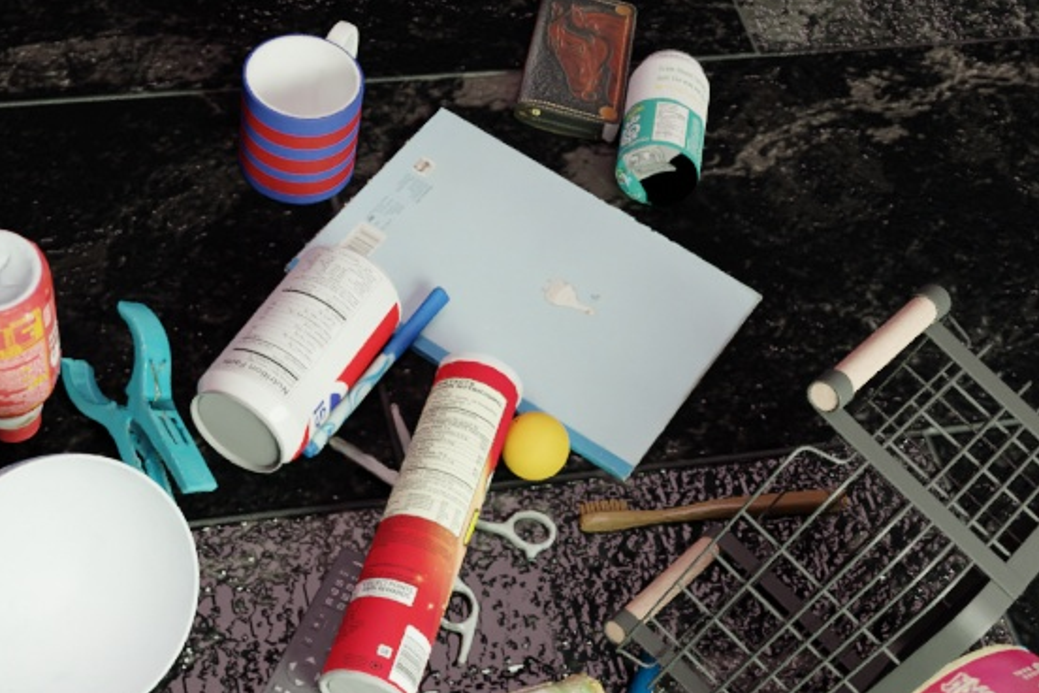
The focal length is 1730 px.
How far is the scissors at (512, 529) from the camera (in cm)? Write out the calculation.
Edges: (337, 438), (467, 662)
True span across the view ≈ 14.8 cm
Span in the image = sqrt((467 - 337)^2 + (662 - 438)^2) = 259 px
Depth = focal length * true span / span in the image = 1730 * 14.8 / 259 = 98.9 cm
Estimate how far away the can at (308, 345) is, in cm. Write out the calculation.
Edges: (373, 262), (221, 456)
True span across the view ≈ 14.3 cm
Span in the image = sqrt((373 - 221)^2 + (456 - 262)^2) = 246 px
Depth = focal length * true span / span in the image = 1730 * 14.3 / 246 = 100.6 cm
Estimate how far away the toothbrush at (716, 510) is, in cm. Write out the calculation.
Edges: (577, 518), (828, 496)
True span across the view ≈ 14.9 cm
Span in the image = sqrt((828 - 577)^2 + (518 - 496)^2) = 252 px
Depth = focal length * true span / span in the image = 1730 * 14.9 / 252 = 102.3 cm
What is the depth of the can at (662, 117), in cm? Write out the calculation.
Edges: (670, 49), (650, 205)
True span across the view ≈ 10.5 cm
Span in the image = sqrt((670 - 650)^2 + (205 - 49)^2) = 157 px
Depth = focal length * true span / span in the image = 1730 * 10.5 / 157 = 115.7 cm
